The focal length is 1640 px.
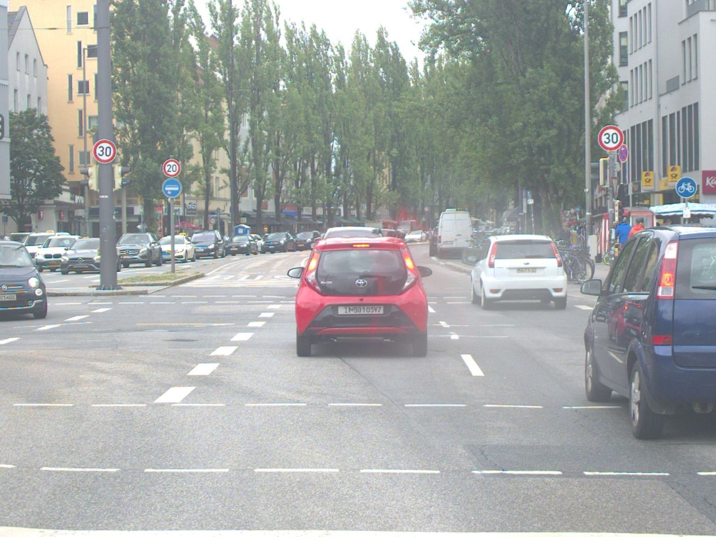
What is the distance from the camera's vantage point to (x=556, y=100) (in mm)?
78222

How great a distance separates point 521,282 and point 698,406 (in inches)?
783

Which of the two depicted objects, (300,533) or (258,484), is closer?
(300,533)

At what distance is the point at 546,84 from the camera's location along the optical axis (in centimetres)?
7809

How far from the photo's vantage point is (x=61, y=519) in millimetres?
8797

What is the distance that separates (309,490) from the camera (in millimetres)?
9813

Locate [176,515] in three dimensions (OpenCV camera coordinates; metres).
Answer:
(-0.98, 1.33, 8.93)

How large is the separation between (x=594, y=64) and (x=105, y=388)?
6607 centimetres

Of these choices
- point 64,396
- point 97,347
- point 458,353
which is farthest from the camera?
point 97,347

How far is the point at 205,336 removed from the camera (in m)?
24.5

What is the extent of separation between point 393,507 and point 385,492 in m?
0.55

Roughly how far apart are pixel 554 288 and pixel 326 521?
2272 centimetres

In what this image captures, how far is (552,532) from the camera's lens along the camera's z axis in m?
8.46

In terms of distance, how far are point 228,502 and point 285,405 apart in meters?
5.05

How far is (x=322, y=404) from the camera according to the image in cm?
1478

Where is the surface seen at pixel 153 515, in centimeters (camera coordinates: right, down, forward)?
(-111, 133, 894)

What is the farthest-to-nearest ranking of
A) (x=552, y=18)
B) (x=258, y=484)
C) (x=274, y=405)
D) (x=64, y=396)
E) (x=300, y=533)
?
(x=552, y=18), (x=64, y=396), (x=274, y=405), (x=258, y=484), (x=300, y=533)

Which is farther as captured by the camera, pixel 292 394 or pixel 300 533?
pixel 292 394

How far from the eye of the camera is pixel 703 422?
11.8m

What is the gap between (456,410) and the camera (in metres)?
14.4

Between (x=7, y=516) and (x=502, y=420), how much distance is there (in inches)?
227

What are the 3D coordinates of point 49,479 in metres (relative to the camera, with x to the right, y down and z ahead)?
(-1.91, 1.29, 10.15)

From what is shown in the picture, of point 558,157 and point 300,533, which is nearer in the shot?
point 300,533
